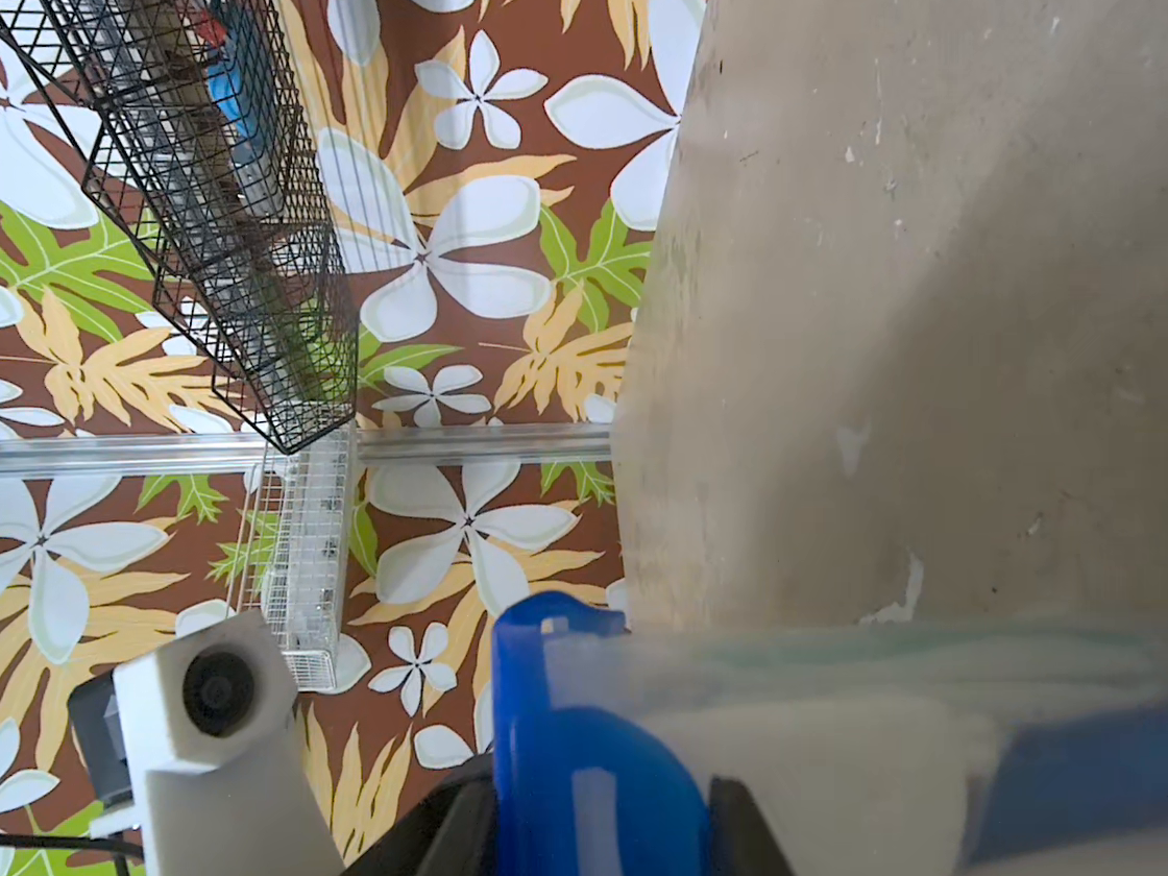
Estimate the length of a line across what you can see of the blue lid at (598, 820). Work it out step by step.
True size ≈ 2.6 cm
Edges: (499, 822), (706, 819)
Size in the image = √((706 − 499)² + (822 − 819)²) = 207 px
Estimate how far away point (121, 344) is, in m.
0.736
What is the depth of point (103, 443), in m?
0.883
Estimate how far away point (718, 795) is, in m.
0.089
